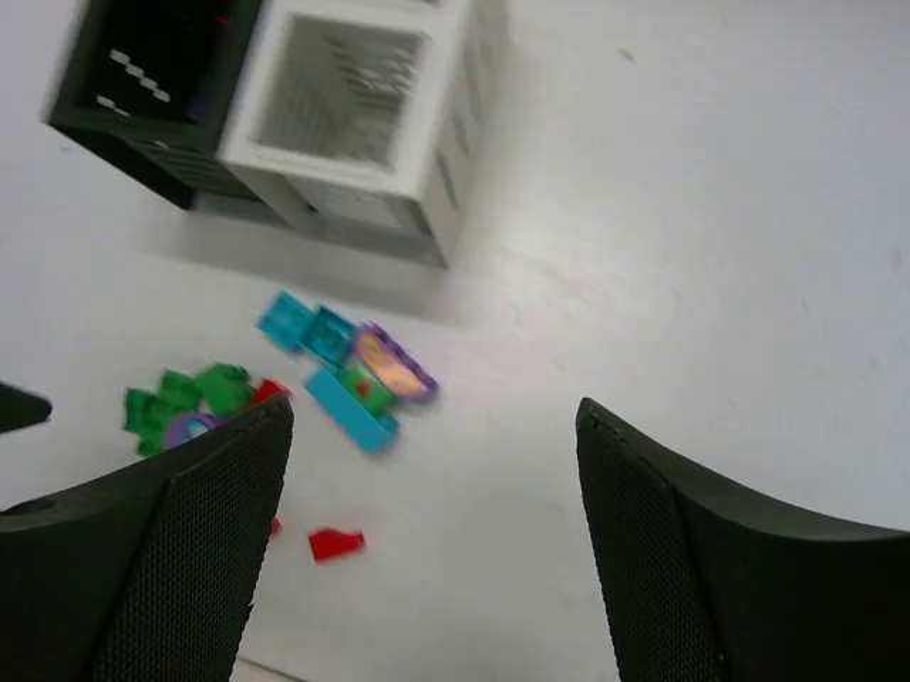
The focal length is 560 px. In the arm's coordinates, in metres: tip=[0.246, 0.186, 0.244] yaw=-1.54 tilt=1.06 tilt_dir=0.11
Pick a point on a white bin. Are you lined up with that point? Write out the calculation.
White bin: at (356, 134)
Spot straight below the gripper: (494, 430)
Gap right in the image ≈ -0.095 m
Gap up in the image ≈ 0.206 m
Image right, in the arm's axes = (cos(yaw), sin(yaw)) = (cos(-1.54), sin(-1.54)) = (0.031, -1.000)
Image up, in the arm's axes = (-sin(yaw), cos(yaw)) = (1.000, 0.031)
Move = gap right × image right + gap up × image up = -0.095 × (0.031, -1.000) + 0.206 × (1.000, 0.031) = (0.203, 0.101) m
New position = tip + move = (0.246, 0.186) + (0.203, 0.101) = (0.449, 0.287) m
Distance to move = √(0.203² + 0.101²) = 0.227 m
Lined up (within 0.02 m)? 0.227 ≥ 0.02, so no
